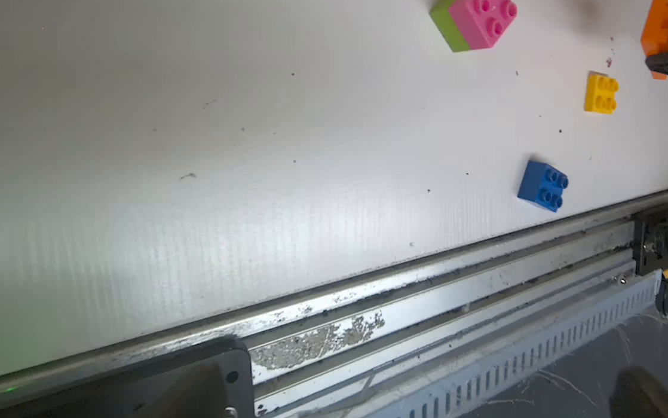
1. what is distance of pixel (618, 336) to the camera
In cm, please.
40.8 cm or so.
2. what is distance of pixel (250, 19) to the camera
In cm, please.
20.9 cm or so.
3. what is distance of pixel (477, 136) to the camera
In cm, please.
28.0 cm or so.
4. what is distance of pixel (495, 49) to the camera
In cm, please.
26.9 cm or so.
5. what is distance of pixel (114, 225) to the camera
In cm, please.
21.1 cm or so.
6. what is distance of pixel (659, 356) to the camera
In cm, please.
46.1 cm or so.
7. Let me know whether pixel (330, 303) is farther from the camera than 19 cm.
yes
